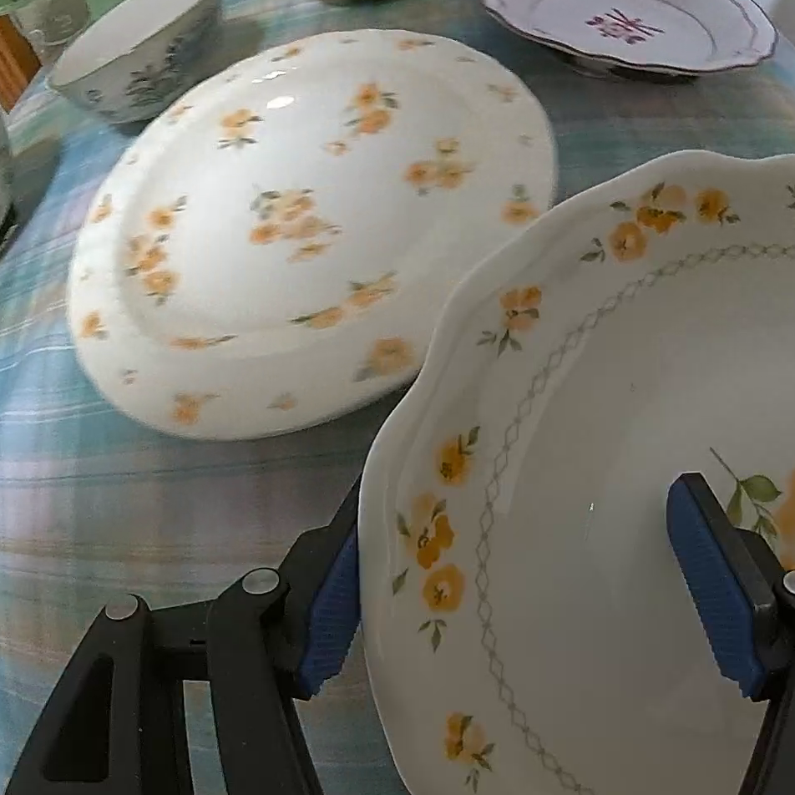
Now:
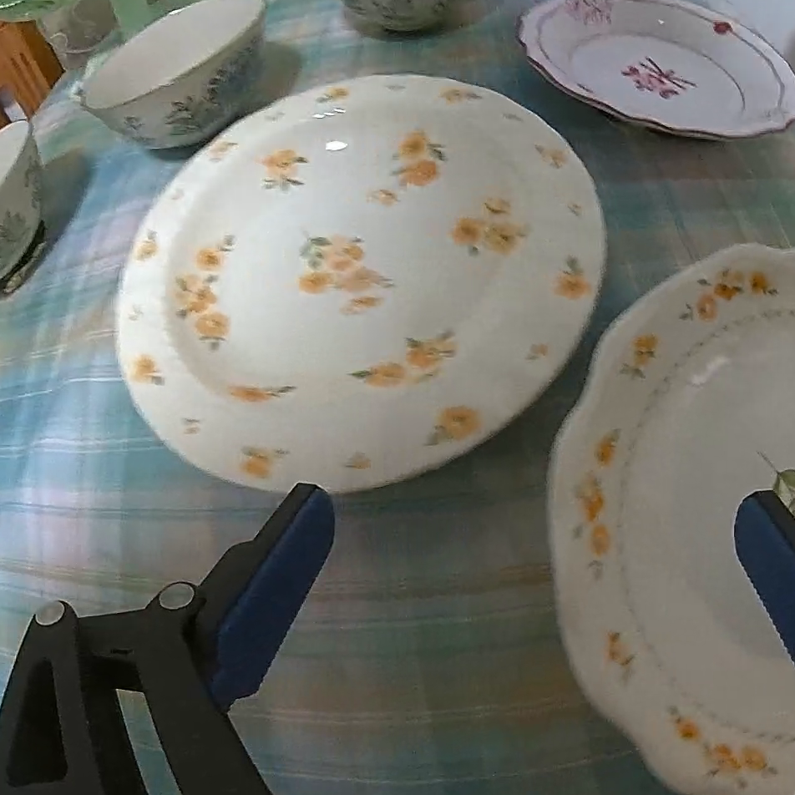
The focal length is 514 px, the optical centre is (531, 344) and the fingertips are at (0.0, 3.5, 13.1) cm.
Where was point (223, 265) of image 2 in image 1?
[175, 224]
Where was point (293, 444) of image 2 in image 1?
[224, 388]
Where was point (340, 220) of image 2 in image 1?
[291, 174]
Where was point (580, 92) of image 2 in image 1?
[536, 34]
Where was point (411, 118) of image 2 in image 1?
[363, 70]
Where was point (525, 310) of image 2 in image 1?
[469, 241]
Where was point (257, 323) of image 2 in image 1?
[204, 277]
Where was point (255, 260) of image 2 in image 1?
[206, 216]
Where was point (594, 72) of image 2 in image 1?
[556, 21]
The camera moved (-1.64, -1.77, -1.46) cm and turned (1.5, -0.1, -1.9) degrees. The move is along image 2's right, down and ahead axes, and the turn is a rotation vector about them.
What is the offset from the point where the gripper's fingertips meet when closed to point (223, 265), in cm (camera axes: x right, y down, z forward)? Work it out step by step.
In image 1: (175, 224)
Lens distortion: too large to triangulate
Depth: about 19.9 cm
Right of the camera: about -13.8 cm
Down from the camera: about -3.6 cm
From the fingertips = (right, down, depth) - fingertips = (-13.8, -3.6, 19.9) - (0.0, 3.5, 13.1) = (-13.8, -7.1, 6.8) cm
Between the fingers? no
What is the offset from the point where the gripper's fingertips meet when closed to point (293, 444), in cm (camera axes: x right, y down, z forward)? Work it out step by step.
In image 1: (224, 388)
Lens distortion: too large to triangulate
Depth: about 14.4 cm
Right of the camera: about -7.3 cm
Down from the camera: about 3.1 cm
From the fingertips = (right, down, depth) - fingertips = (-7.3, 3.1, 14.4) - (0.0, 3.5, 13.1) = (-7.3, -0.4, 1.3) cm
Between the fingers? no
